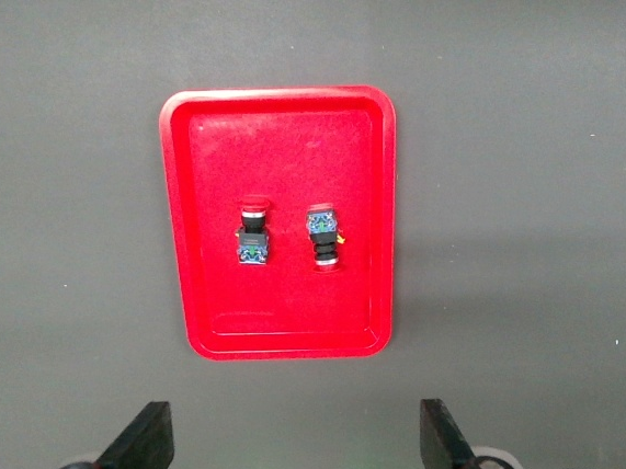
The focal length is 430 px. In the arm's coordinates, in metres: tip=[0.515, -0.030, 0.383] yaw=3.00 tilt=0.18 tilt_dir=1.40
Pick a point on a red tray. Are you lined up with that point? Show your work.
Red tray: at (295, 147)
Going straight down, the gripper lands at: (316, 240)
Error right in the picture ≈ -0.024 m
Error up in the picture ≈ 0.109 m
Picture right, in the arm's axes = (cos(yaw), sin(yaw)) = (cos(3.00), sin(3.00)) = (-0.990, 0.141)
Picture up, in the arm's axes = (-sin(yaw), cos(yaw)) = (-0.141, -0.990)
Move = error right · picture right + error up · picture up = -0.024 · (-0.990, 0.141) + 0.109 · (-0.141, -0.990) = (0.008, -0.111) m
New position = tip + move = (0.515, -0.030) + (0.008, -0.111) = (0.523, -0.141) m
Length of the move = √(0.008² + (-0.111)²) = 0.111 m
Lined up (within 0.02 m)? 0.111 ≥ 0.02, so no
